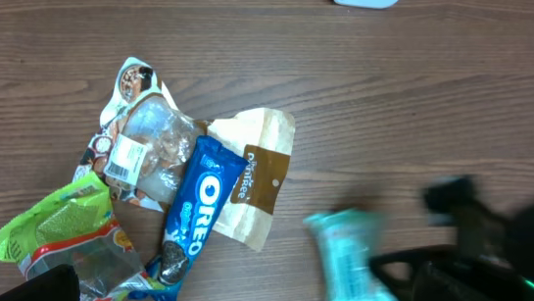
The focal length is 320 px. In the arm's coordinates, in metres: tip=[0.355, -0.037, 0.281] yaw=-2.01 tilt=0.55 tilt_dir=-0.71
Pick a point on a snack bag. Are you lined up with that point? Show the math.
Snack bag: at (67, 232)
Spot straight below the gripper: (203, 220)
Gap right in the picture ~ -0.134 m
Gap up in the picture ~ -0.012 m
Picture right, in the arm's axes = (cos(yaw), sin(yaw)) = (cos(-2.01), sin(-2.01)) = (-0.425, -0.905)
Picture up, in the arm's axes = (-sin(yaw), cos(yaw)) = (0.905, -0.425)
Move = gap right * picture right + gap up * picture up = -0.134 * (-0.425, -0.905) + (-0.012) * (0.905, -0.425) = (0.046, 0.126) m
New position = tip + move = (0.355, -0.037) + (0.046, 0.126) = (0.401, 0.089) m
Length of the move = sqrt(0.046**2 + 0.126**2) = 0.134 m
Lined up (within 0.02 m)? 0.134 >= 0.02, so no
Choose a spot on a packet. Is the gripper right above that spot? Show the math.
Packet: at (345, 229)
Spot straight below the gripper: (203, 220)
Gap right in the picture ~ 0.172 m
Gap up in the picture ~ -0.015 m
Picture right, in the arm's axes = (cos(yaw), sin(yaw)) = (cos(-2.01), sin(-2.01)) = (-0.425, -0.905)
Picture up, in the arm's axes = (-sin(yaw), cos(yaw)) = (0.905, -0.425)
Move = gap right * picture right + gap up * picture up = 0.172 * (-0.425, -0.905) + (-0.015) * (0.905, -0.425) = (-0.087, -0.149) m
New position = tip + move = (0.355, -0.037) + (-0.087, -0.149) = (0.268, -0.186) m
Length of the move = sqrt((-0.087)**2 + (-0.149)**2) = 0.173 m
Lined up (within 0.02 m)? 0.173 >= 0.02, so no
